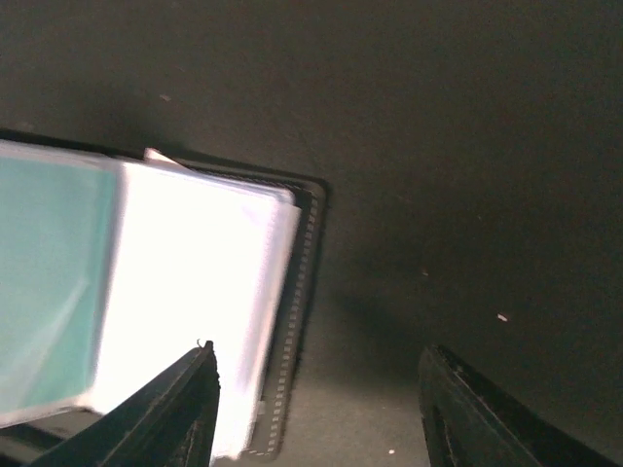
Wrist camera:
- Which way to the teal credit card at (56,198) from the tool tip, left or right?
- left
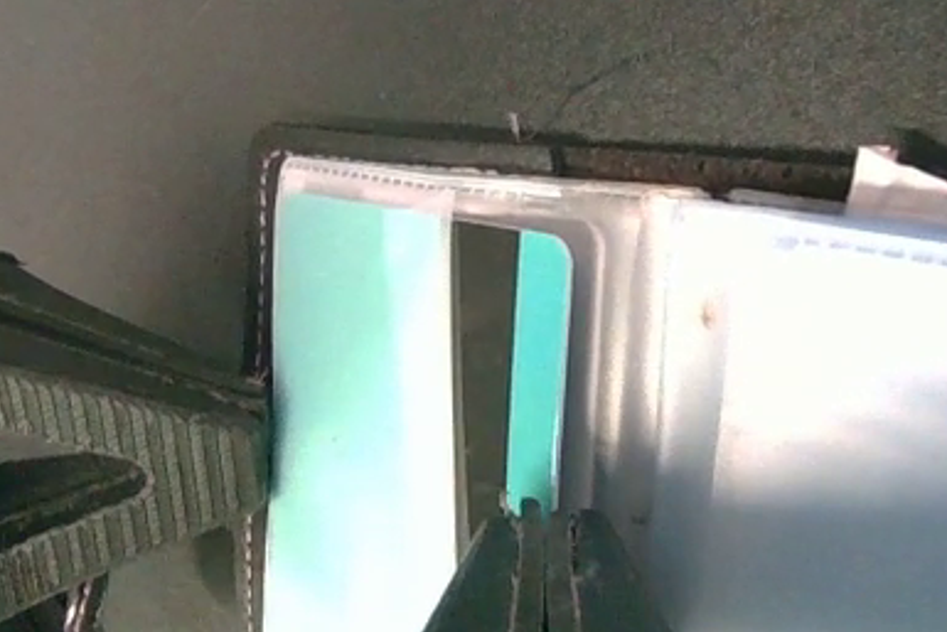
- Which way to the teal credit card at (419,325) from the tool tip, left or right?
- left
